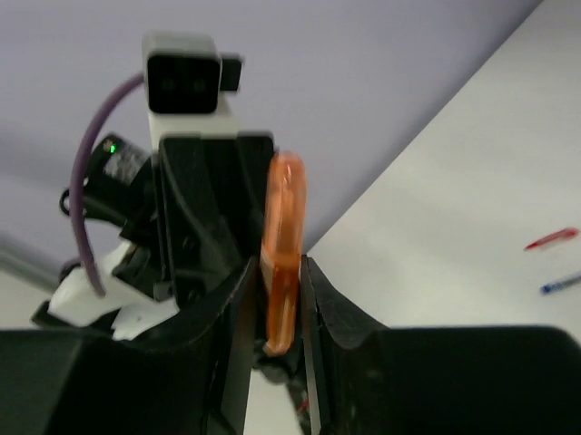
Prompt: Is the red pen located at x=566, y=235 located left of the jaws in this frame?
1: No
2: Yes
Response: 1

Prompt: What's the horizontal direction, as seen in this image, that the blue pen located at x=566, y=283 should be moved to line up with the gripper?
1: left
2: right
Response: 1

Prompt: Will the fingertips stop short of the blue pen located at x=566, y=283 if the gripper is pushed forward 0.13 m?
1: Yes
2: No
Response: 2

